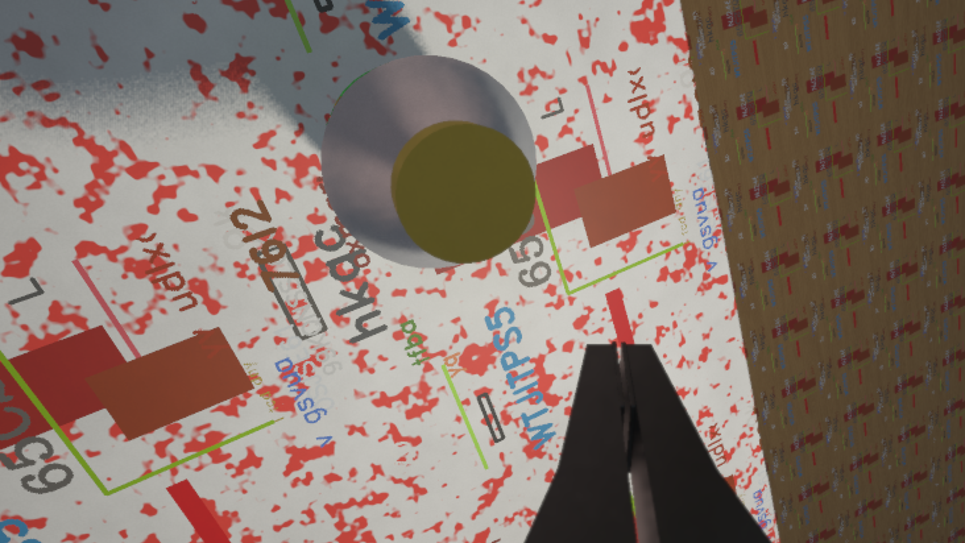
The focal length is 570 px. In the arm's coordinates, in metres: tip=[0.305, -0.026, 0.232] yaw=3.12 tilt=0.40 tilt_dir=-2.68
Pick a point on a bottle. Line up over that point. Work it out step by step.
Bottle: at (438, 171)
Where the gripper would land: (449, 197)
Gap right in the image ≈ -0.027 m
Gap up in the image ≈ 0.034 m
Image right, in the arm's axes = (cos(yaw), sin(yaw)) = (cos(3.12), sin(3.12)) = (-1.000, 0.022)
Image up, in the arm's axes = (-sin(yaw), cos(yaw)) = (-0.022, -1.000)
Move = gap right × image right + gap up × image up = -0.027 × (-1.000, 0.022) + 0.034 × (-0.022, -1.000) = (0.026, -0.035) m
Goal = tip + move = (0.305, -0.026) + (0.026, -0.035) = (0.331, -0.061) m
Length of the move = √(0.026² + (-0.035)²) = 0.044 m
Already lined up (within 0.02 m)? 0.044 ≥ 0.02, so no
